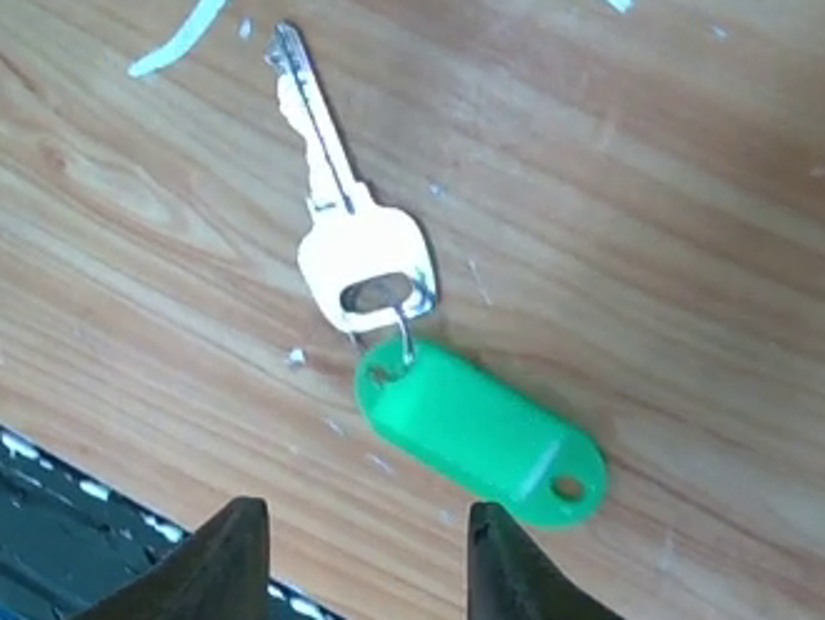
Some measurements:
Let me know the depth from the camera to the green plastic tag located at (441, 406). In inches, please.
6.8 inches.
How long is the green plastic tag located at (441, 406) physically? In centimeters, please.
4.9 centimeters.
